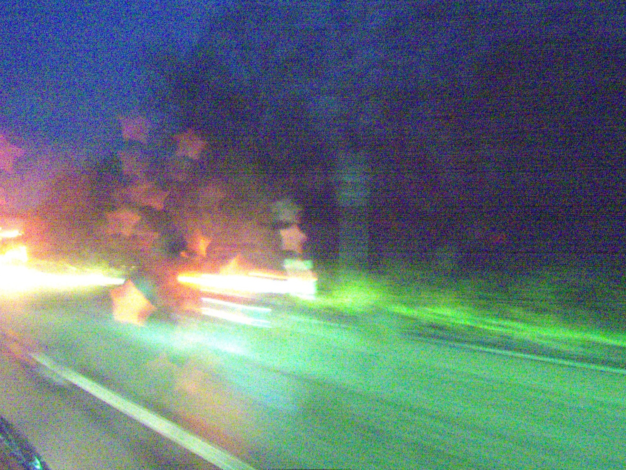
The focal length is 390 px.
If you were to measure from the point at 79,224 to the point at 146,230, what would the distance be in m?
14.0

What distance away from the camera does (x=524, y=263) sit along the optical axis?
904 centimetres

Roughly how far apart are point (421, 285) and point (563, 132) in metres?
4.81

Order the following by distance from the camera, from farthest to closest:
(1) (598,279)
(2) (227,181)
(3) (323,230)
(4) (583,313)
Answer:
(2) (227,181) > (3) (323,230) > (1) (598,279) > (4) (583,313)

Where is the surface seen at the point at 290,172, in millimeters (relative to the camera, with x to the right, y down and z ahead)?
(-876, -2348, 15115)

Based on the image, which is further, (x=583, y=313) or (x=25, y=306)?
(x=25, y=306)

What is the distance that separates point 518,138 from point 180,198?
52.0ft

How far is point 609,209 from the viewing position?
30.3ft

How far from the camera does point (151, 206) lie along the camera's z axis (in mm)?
25123

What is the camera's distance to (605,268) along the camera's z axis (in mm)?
8417

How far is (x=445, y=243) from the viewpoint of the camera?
11392 mm

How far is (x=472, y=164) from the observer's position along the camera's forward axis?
39.3ft

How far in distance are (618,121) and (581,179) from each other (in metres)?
1.39

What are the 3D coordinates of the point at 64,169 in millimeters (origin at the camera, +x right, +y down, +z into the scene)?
(-24696, -6354, 38816)

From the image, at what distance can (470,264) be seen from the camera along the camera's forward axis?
1014 centimetres

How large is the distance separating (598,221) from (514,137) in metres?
2.94

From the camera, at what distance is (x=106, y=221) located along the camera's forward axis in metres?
26.5

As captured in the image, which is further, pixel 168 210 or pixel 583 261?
pixel 168 210

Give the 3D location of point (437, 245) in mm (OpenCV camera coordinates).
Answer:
(3700, 296, 11561)

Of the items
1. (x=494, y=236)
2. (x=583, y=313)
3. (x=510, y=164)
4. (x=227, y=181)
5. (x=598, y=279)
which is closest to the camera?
(x=583, y=313)

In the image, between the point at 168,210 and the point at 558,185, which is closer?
the point at 558,185

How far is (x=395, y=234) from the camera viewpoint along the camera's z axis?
12.8 m

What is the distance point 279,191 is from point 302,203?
3.36 ft
